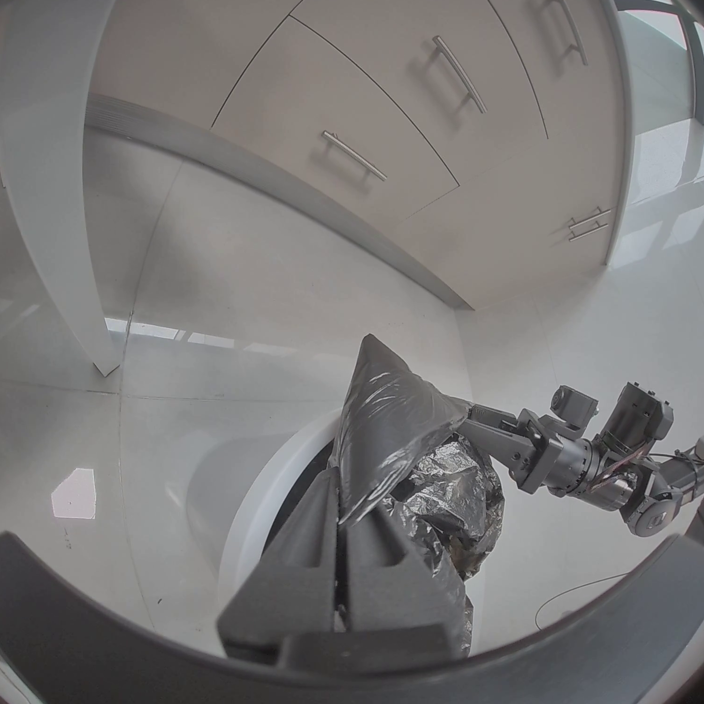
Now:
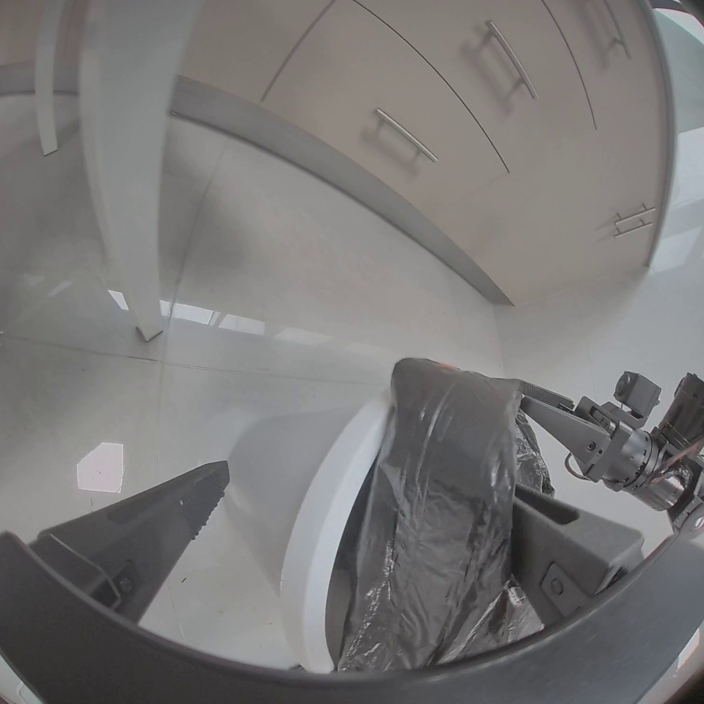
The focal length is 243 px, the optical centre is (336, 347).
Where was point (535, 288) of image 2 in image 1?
[494, 293]
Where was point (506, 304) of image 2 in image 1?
[467, 309]
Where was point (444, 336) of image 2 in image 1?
[404, 346]
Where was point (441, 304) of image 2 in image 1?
[400, 315]
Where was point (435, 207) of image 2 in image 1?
[388, 223]
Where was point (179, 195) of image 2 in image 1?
[132, 224]
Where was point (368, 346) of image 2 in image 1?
[325, 364]
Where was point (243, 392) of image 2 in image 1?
[201, 418]
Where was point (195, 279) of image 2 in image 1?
[149, 309]
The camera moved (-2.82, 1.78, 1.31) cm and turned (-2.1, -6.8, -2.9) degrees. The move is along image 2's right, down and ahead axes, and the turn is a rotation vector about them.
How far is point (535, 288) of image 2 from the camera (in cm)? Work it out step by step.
Same point in image 1: (494, 293)
Lens distortion: too large to triangulate
Depth: about 83.5 cm
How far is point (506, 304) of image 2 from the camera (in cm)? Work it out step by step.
Same point in image 1: (467, 309)
Lens distortion: too large to triangulate
Depth: about 104.2 cm
